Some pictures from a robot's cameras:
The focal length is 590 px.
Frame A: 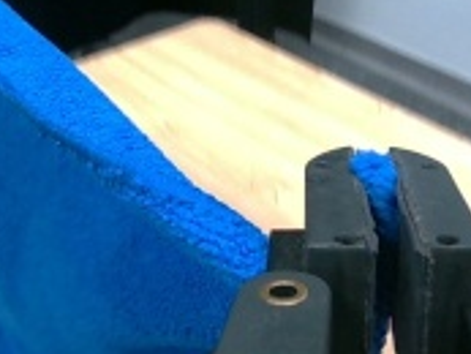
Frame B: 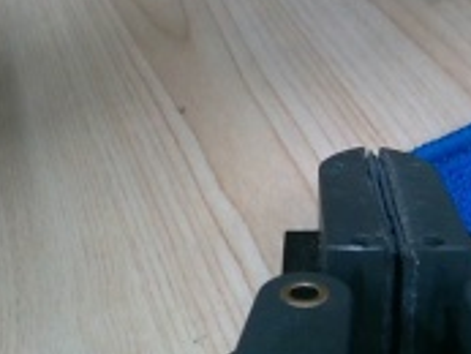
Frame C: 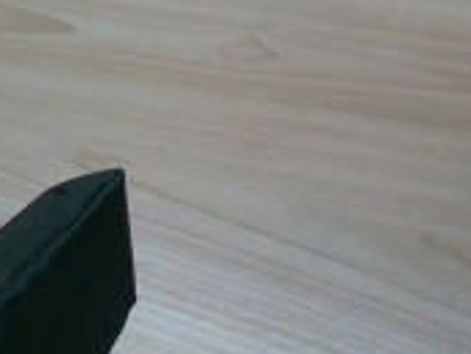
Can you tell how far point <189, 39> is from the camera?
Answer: 22.3 cm
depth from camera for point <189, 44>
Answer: 22.2 cm
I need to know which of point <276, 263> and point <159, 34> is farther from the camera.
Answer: point <159, 34>
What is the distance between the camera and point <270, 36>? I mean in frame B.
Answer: 17.9 cm
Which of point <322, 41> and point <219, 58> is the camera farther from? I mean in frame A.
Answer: point <322, 41>
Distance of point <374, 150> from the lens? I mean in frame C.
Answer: 17.8 cm
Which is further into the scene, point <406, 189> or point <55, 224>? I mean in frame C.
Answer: point <406, 189>
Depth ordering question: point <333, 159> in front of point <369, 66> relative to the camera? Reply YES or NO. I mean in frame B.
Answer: YES
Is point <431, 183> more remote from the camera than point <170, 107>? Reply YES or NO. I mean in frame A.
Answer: NO
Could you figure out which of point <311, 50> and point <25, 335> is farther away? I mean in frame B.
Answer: point <311, 50>
